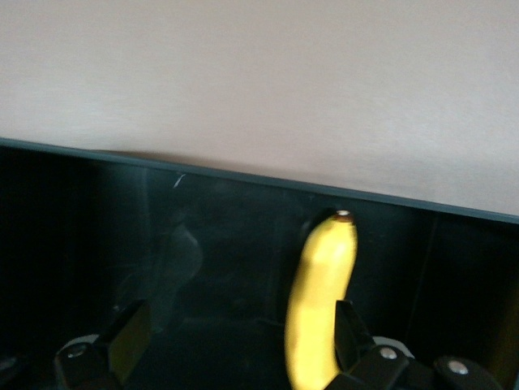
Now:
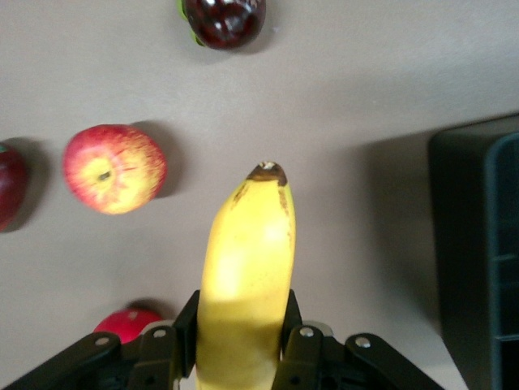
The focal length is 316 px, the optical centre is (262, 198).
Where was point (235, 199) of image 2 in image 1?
moved
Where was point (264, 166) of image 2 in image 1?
moved
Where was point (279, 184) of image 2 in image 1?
moved
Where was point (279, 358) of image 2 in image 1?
moved
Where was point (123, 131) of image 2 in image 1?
out of view
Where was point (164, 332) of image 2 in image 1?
on the gripper
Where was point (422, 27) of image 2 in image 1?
[66, 49]
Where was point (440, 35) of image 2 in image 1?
[85, 63]
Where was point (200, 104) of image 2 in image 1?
out of view
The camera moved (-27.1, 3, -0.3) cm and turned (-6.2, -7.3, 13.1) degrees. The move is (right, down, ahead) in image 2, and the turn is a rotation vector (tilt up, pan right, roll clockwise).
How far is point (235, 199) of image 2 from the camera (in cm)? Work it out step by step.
Same point in image 1: it moved, so can't triangulate
Estimated depth ≈ 12.2 cm
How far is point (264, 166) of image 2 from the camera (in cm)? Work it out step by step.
Same point in image 1: it moved, so can't triangulate
Estimated depth ≈ 12.5 cm
